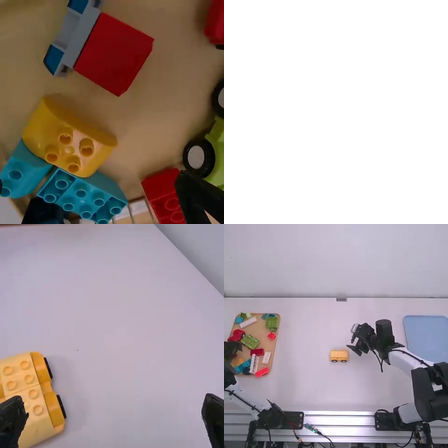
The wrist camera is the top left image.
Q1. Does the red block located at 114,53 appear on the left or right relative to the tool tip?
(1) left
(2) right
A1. (2) right

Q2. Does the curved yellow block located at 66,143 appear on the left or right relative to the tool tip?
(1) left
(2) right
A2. (1) left

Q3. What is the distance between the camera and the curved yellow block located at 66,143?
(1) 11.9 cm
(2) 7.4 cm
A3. (1) 11.9 cm

